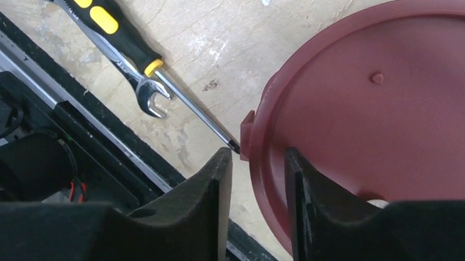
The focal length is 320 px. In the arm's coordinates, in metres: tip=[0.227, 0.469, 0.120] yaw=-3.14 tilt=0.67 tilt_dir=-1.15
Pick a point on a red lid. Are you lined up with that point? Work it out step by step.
Red lid: pixel (415, 100)
Going straight down, the gripper lands at: (260, 158)
Offset right in the image ≈ 0.065 m
Offset up in the image ≈ 0.031 m
Image right, in the arm's axes = (cos(yaw), sin(yaw)) = (cos(-3.14), sin(-3.14)) = (-1.000, -0.002)
Image up, in the arm's axes = (-sin(yaw), cos(yaw)) = (0.002, -1.000)
Move = offset right × image right + offset up × image up = 0.065 × (-1.000, -0.002) + 0.031 × (0.002, -1.000) = (-0.065, -0.031) m
Target = tip + move = (0.227, 0.469) + (-0.065, -0.031) = (0.162, 0.438) m
Distance to move = √((-0.065)² + (-0.031)²) = 0.072 m
Lined up (within 0.02 m)? 0.072 ≥ 0.02, so no
